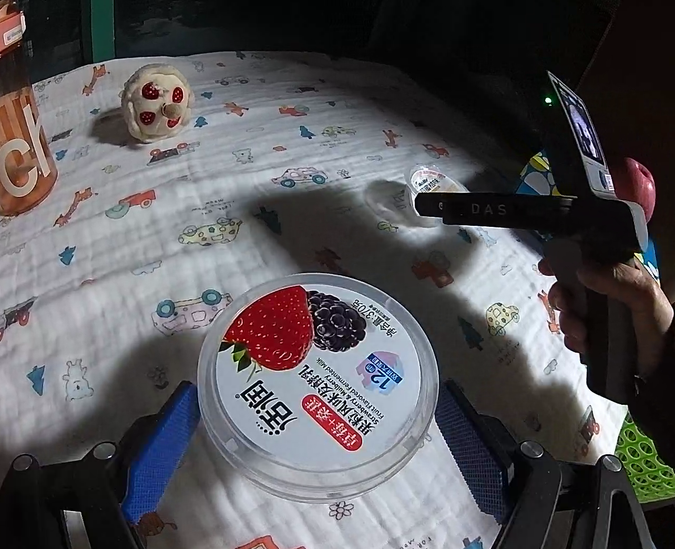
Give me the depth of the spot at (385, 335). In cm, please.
The depth is 12.2 centimeters.

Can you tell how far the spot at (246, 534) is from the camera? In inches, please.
It's about 4.8 inches away.

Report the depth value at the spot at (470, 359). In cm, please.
Roughly 22.3 centimeters from the viewpoint.

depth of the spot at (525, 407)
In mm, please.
The depth is 206 millimeters.

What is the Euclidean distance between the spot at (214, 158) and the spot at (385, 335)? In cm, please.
Close to 26.4 centimeters.

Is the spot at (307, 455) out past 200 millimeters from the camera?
no

